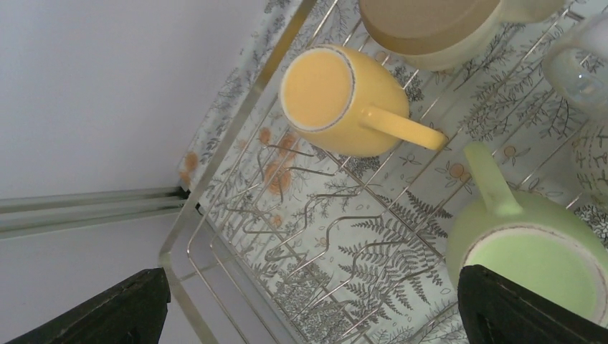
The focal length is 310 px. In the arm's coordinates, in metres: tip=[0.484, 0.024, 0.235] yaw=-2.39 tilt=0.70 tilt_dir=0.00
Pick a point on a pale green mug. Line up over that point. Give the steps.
Pale green mug: at (518, 234)
Spot straight below the gripper: (438, 211)
Gap right in the image ≈ 0.056 m
Gap up in the image ≈ 0.005 m (measured in the arm's xy plane; from this camera angle, the point appears below the landing spot)
Image right, in the arm's axes = (cos(yaw), sin(yaw)) = (cos(-2.39), sin(-2.39)) = (-0.731, -0.683)
Image up, in the arm's axes = (-sin(yaw), cos(yaw)) = (0.683, -0.731)
Move = gap right * image right + gap up * image up = 0.056 * (-0.731, -0.683) + 0.005 * (0.683, -0.731) = (-0.038, -0.042) m
Goal = tip + move = (0.484, 0.024) + (-0.038, -0.042) = (0.446, -0.018) m
Length of the move = sqrt((-0.038)^2 + (-0.042)^2) = 0.057 m
Lined up before moving (within 0.02 m)? 0.057 >= 0.02, so no
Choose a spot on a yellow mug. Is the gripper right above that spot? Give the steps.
Yellow mug: at (343, 97)
Spot straight below the gripper: (438, 211)
Gap right in the image ≈ -0.031 m
Gap up in the image ≈ 0.081 m
Image right, in the arm's axes = (cos(yaw), sin(yaw)) = (cos(-2.39), sin(-2.39)) = (-0.731, -0.683)
Image up, in the arm's axes = (-sin(yaw), cos(yaw)) = (0.683, -0.731)
Move = gap right * image right + gap up * image up = -0.031 * (-0.731, -0.683) + 0.081 * (0.683, -0.731) = (0.078, -0.038) m
Goal = tip + move = (0.484, 0.024) + (0.078, -0.038) = (0.562, -0.014) m
Length of the move = sqrt(0.078^2 + (-0.038)^2) = 0.087 m
Lined up (within 0.02 m)? 0.087 >= 0.02, so no
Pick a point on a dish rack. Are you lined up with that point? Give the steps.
Dish rack: at (330, 222)
Spot straight below the gripper: (438, 211)
Gap right in the image ≈ -0.110 m
Gap up in the image ≈ -0.017 m
Image right, in the arm's axes = (cos(yaw), sin(yaw)) = (cos(-2.39), sin(-2.39)) = (-0.731, -0.683)
Image up, in the arm's axes = (-sin(yaw), cos(yaw)) = (0.683, -0.731)
Move = gap right * image right + gap up * image up = -0.110 * (-0.731, -0.683) + (-0.017) * (0.683, -0.731) = (0.069, 0.088) m
Goal = tip + move = (0.484, 0.024) + (0.069, 0.088) = (0.553, 0.112) m
Length of the move = sqrt(0.069^2 + 0.088^2) = 0.112 m
Lined up (within 0.02 m)? 0.112 >= 0.02, so no
